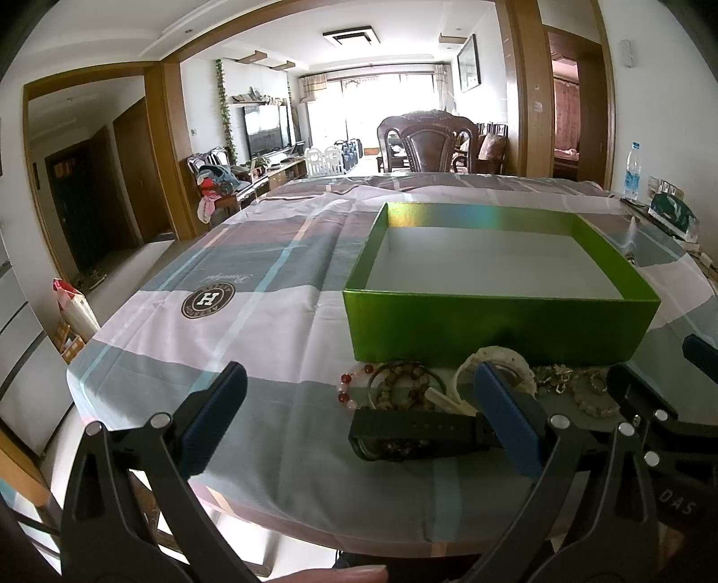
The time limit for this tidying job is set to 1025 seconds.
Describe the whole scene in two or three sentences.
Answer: A table with a patterned cloth stands in a home, with an open box on it and several bracelets and a dark strap lying in front of the box. Dark gripper parts are visible along the lower part of the view. Behind the table is a living area with a television, wooden chairs and a bright window.
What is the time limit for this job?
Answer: The time limit is 1025 seconds.
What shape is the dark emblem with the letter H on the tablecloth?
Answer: The emblem is round.
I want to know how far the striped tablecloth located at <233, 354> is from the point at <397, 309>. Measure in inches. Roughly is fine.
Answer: 7 in
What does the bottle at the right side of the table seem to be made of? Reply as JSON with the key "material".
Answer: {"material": "clear plastic"}
